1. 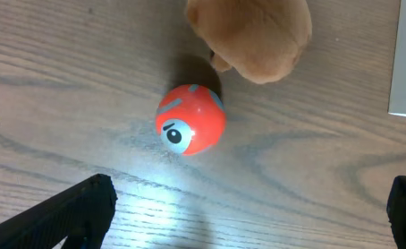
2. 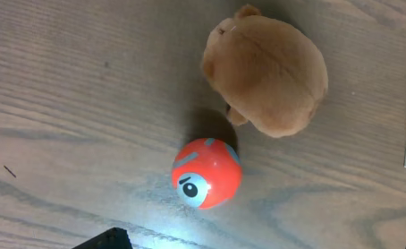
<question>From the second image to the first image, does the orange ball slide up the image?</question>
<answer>yes</answer>
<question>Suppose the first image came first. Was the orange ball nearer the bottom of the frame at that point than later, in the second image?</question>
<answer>no</answer>
